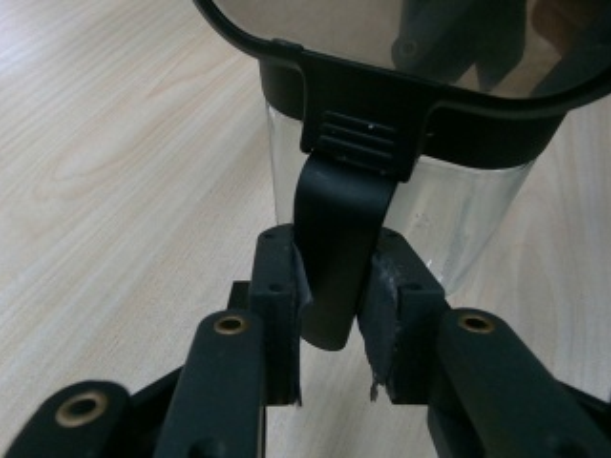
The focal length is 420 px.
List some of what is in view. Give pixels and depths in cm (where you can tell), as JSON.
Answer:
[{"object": "black strap", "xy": [338, 249], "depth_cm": 7.8}, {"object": "cup", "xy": [463, 220]}, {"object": "lid", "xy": [386, 94], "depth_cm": 6.6}]

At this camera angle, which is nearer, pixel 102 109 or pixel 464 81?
pixel 464 81

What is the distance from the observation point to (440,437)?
0.07 m

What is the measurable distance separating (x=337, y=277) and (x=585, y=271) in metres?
0.12

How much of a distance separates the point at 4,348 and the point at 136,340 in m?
0.04

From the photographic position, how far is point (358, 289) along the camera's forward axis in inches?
3.37

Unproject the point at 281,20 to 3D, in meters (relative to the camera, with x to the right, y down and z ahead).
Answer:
(-0.004, -0.033, 0.066)

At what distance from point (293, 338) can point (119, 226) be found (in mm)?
124

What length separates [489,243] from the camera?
0.535 ft

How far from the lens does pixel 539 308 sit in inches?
5.76

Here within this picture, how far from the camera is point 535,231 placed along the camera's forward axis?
16.7cm

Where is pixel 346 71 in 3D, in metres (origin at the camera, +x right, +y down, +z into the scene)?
(0.006, -0.025, 0.066)

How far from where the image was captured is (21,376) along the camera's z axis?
130 mm

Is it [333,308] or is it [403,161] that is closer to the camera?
[403,161]

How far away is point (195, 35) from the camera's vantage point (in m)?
0.27

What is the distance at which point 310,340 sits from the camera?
0.10 m

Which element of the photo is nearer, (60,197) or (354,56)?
(354,56)

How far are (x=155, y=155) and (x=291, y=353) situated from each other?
15.1 centimetres
